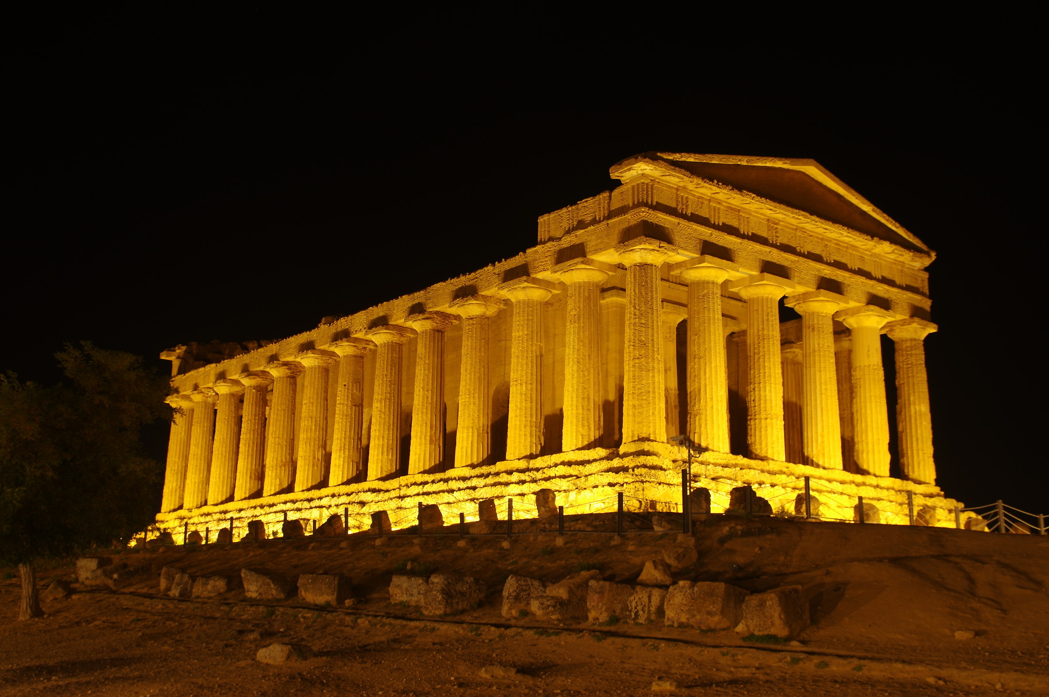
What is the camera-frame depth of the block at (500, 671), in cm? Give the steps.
Edges: (479, 672), (517, 672)
Real size parallel to the image plane: about 41.1 cm
Size in pixels = 517 - 479 = 38 px
Focal length: about 1130 px
Distance from the camera = focal length * real size / size in pixels = 1130 * 41.1 / 38 = 1222.2 cm
